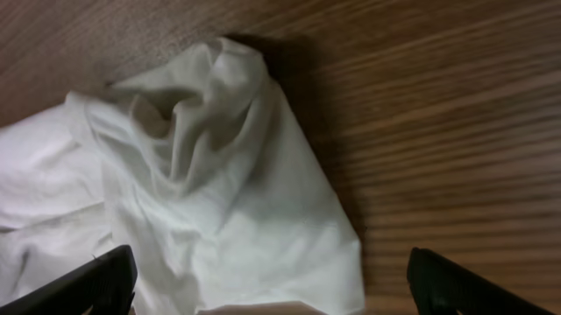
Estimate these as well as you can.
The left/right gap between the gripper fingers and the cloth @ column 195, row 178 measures 3.6 cm left.
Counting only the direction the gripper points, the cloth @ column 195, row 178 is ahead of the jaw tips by 3.8 cm.
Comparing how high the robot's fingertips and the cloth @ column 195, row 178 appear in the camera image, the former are lower.
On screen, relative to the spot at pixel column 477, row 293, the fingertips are higher.
